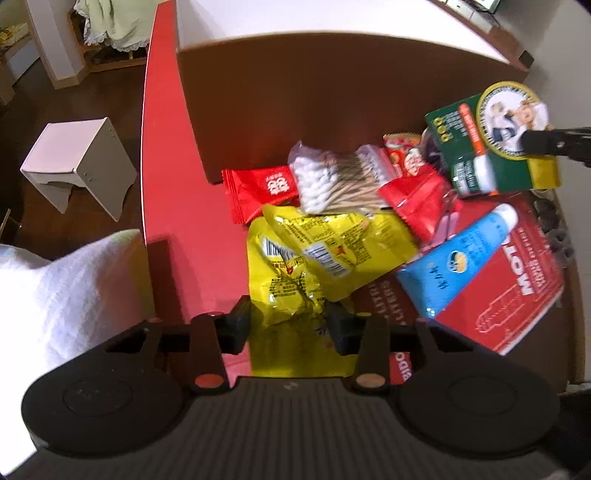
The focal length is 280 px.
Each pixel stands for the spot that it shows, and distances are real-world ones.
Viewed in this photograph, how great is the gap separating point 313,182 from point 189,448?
6.17 inches

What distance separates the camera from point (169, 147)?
231mm

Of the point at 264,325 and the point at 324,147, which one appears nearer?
the point at 264,325

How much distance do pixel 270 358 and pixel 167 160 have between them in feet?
0.615

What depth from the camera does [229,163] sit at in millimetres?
196

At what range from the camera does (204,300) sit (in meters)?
0.178

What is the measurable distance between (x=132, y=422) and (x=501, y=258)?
0.288 metres

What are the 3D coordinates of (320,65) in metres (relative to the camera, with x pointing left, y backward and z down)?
(-0.018, -0.140, -0.100)

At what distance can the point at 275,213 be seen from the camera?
177mm

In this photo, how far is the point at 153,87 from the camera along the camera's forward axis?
27.0 centimetres

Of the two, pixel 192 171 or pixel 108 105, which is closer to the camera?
pixel 192 171

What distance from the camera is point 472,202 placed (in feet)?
0.758

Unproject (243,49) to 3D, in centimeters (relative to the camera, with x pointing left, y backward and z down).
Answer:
(2.4, -11.6, -9.5)

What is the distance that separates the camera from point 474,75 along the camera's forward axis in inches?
6.79

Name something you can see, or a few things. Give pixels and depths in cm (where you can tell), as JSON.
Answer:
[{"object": "yellow snack bag", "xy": [332, 251], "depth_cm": 16.8}, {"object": "blue tube", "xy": [458, 259], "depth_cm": 18.6}, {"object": "red flat box", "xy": [517, 295], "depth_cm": 19.1}, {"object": "green card pack", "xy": [495, 148]}, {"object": "red packet", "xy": [259, 192], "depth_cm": 19.5}]

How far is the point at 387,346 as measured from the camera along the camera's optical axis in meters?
0.077

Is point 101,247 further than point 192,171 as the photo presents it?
No

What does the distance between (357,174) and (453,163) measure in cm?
8.6
